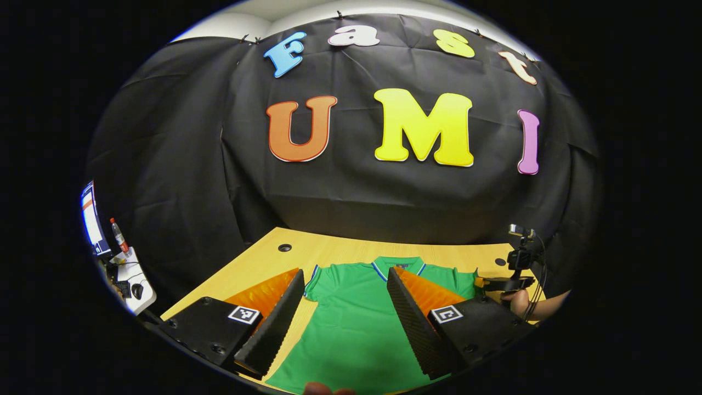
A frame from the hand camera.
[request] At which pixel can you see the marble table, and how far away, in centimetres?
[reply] Can't see any marble table
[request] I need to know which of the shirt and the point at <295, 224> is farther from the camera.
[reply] point at <295, 224>
